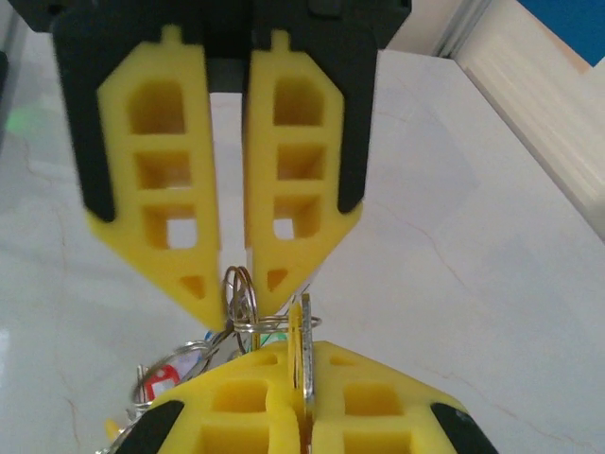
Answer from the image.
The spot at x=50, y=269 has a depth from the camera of 27.7 centimetres.
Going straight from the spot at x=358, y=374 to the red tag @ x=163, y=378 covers 21.8 centimetres.
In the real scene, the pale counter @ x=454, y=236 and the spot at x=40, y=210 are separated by 41.2 centimetres, point to point.
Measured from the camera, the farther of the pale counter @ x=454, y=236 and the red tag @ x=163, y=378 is the pale counter.
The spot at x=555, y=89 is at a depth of 59.5 centimetres.
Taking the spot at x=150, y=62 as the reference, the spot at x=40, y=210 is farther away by 23.1 centimetres.
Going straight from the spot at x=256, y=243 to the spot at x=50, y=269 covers 26.4 centimetres.
